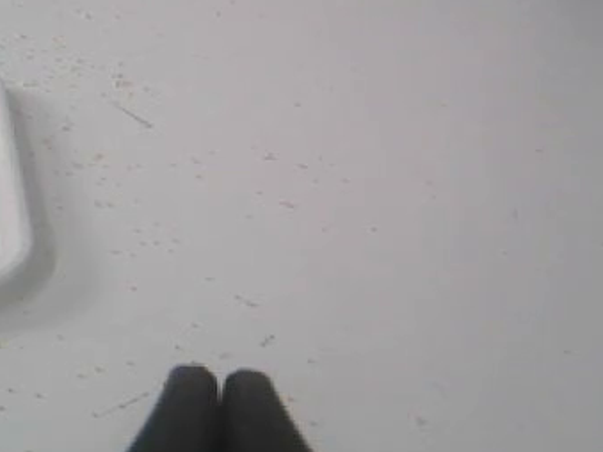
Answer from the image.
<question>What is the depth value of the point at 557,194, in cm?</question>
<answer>It's 47.0cm away.</answer>
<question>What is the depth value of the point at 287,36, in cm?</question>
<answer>58.1cm from the camera.</answer>
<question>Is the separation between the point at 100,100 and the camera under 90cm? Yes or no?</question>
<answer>yes</answer>
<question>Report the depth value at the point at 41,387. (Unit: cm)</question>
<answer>The camera is 32.6cm from the point at 41,387.</answer>
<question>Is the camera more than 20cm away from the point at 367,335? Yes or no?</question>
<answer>yes</answer>
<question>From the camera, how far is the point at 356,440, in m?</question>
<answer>0.327m, roughly.</answer>
